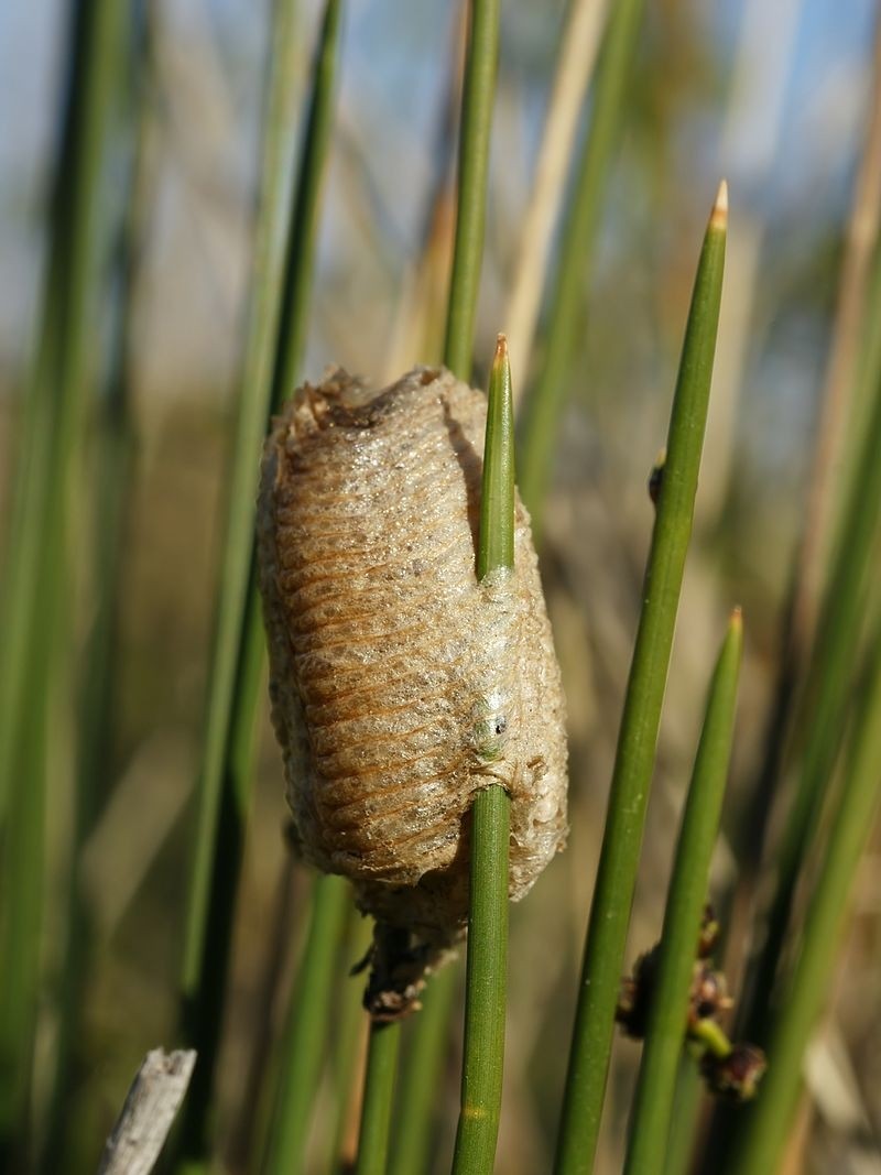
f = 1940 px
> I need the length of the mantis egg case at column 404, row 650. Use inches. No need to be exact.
1 in.
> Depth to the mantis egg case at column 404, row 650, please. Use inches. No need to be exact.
4 in.
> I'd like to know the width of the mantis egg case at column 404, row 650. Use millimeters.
14 mm.
